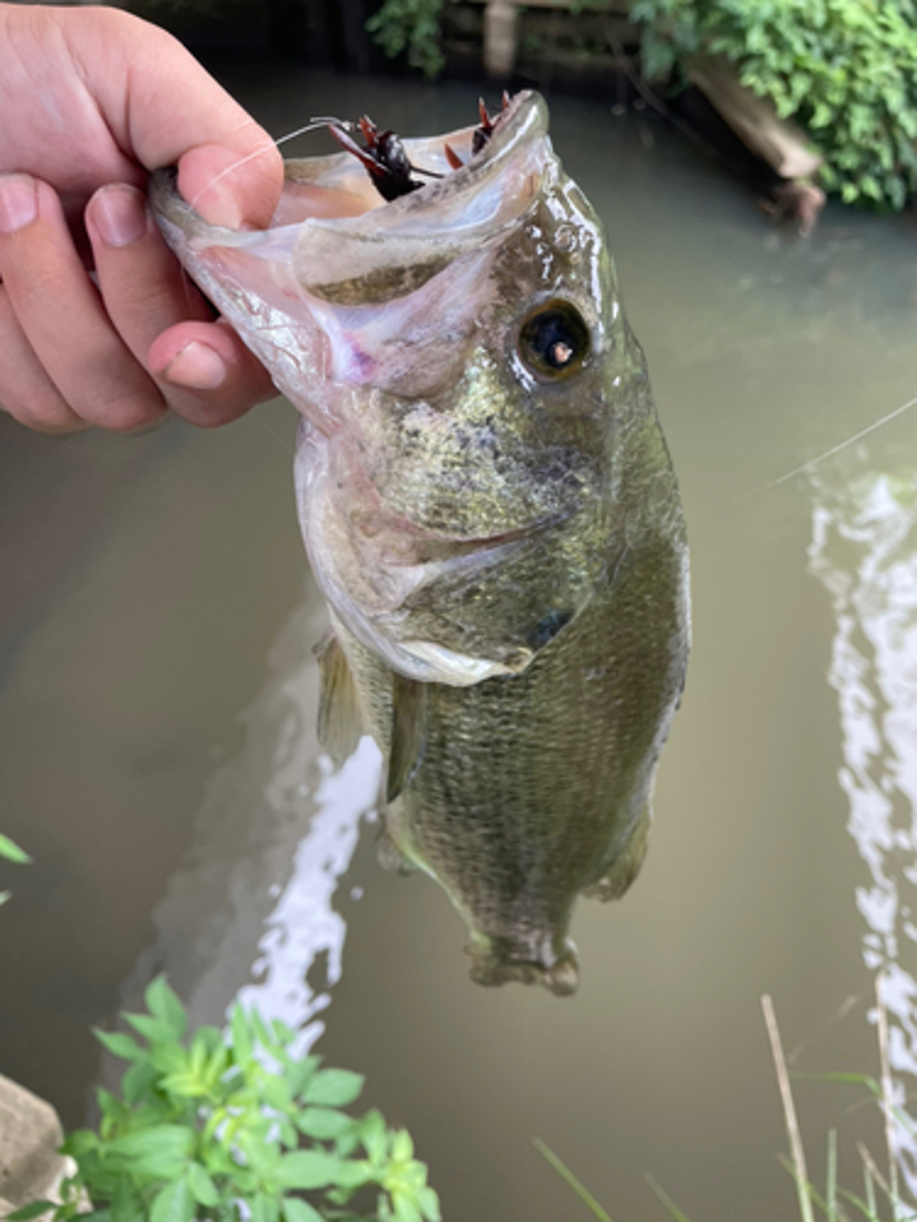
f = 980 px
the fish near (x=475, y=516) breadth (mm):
98
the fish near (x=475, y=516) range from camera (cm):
25
